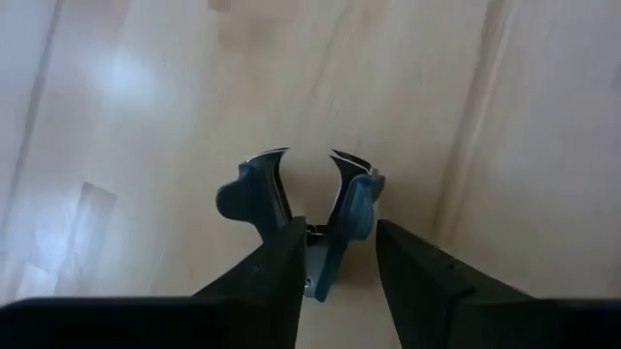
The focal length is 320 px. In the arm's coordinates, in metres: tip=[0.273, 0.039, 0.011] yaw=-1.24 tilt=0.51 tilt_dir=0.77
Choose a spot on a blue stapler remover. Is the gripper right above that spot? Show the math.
Blue stapler remover: at (360, 207)
Going straight down, the gripper lands at: (342, 232)
Offset right in the image ≈ 0.007 m
Offset up in the image ≈ 0.008 m
Image right, in the arm's axes = (cos(yaw), sin(yaw)) = (cos(-1.24), sin(-1.24)) = (0.325, -0.946)
Image up, in the arm's axes = (-sin(yaw), cos(yaw)) = (0.946, 0.325)
Move = offset right * image right + offset up * image up = 0.007 * (0.325, -0.946) + 0.008 * (0.946, 0.325) = (0.010, -0.004) m
Target = tip + move = (0.273, 0.039) + (0.010, -0.004) = (0.283, 0.035) m
Length of the move = sqrt(0.010^2 + (-0.004)^2) = 0.011 m
Lined up (within 0.02 m)? 0.011 < 0.02, so yes
